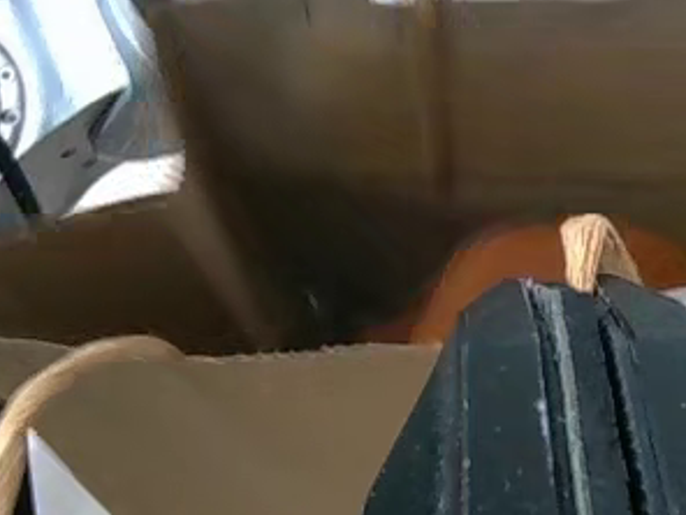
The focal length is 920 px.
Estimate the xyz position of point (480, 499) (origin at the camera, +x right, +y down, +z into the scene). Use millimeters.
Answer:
(9, 16, 60)

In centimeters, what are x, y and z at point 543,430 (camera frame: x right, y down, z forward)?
(1.4, 1.2, 6.5)

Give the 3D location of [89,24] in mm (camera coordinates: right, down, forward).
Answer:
(-67, -62, 250)

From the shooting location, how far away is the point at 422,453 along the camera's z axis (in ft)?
0.22

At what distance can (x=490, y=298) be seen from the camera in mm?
80

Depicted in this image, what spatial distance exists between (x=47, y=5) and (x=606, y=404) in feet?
0.74

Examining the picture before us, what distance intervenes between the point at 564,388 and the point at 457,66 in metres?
0.15

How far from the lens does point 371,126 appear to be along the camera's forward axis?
0.22 metres

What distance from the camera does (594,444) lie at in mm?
64

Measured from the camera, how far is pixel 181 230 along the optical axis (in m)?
0.21

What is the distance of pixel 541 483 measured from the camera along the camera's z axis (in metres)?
0.06

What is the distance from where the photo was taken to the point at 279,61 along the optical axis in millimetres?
207

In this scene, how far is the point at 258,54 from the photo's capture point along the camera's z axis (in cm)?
20.6

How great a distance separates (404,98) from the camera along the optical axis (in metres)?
0.21
